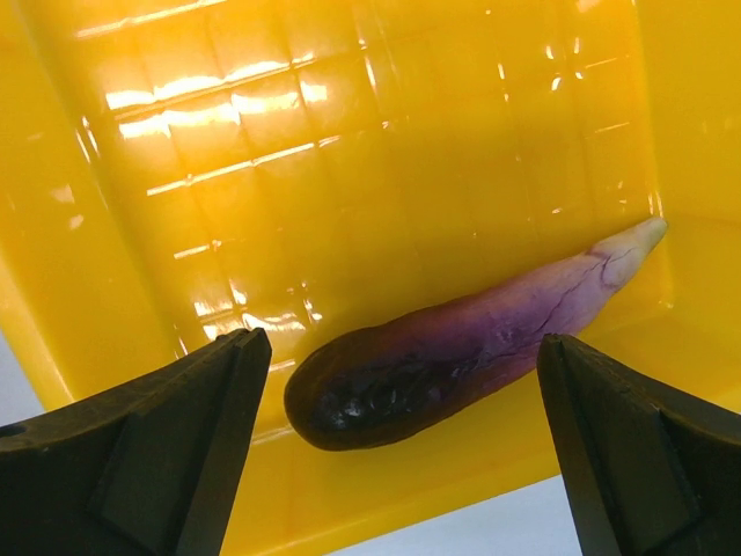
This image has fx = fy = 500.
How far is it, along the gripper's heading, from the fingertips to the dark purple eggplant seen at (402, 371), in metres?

0.009 metres or so.

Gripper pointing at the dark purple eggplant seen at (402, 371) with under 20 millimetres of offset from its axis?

no

